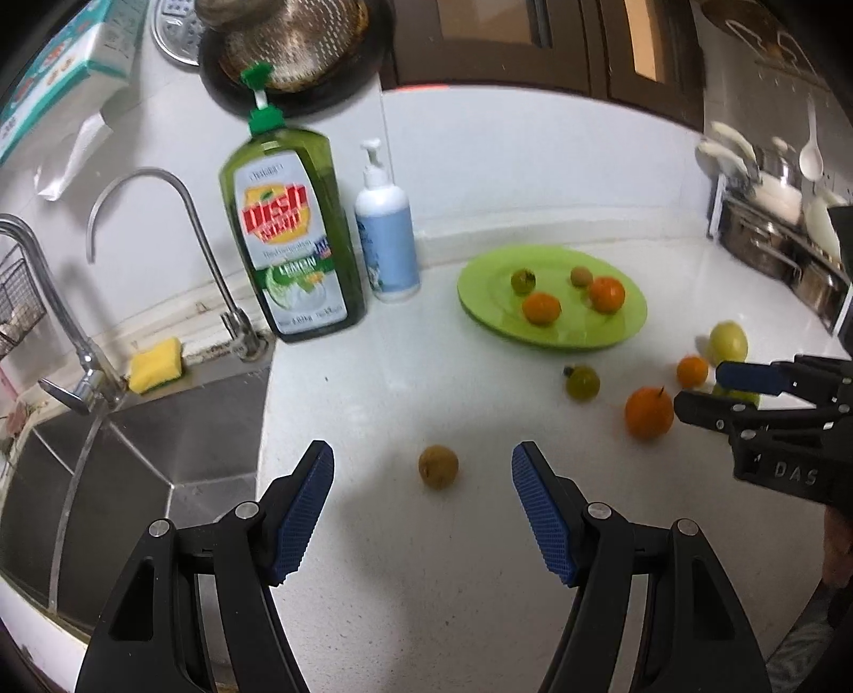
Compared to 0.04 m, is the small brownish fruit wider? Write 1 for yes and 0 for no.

0

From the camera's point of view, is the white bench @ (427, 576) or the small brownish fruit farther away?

The small brownish fruit.

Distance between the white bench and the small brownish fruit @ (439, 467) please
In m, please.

0.069 m.

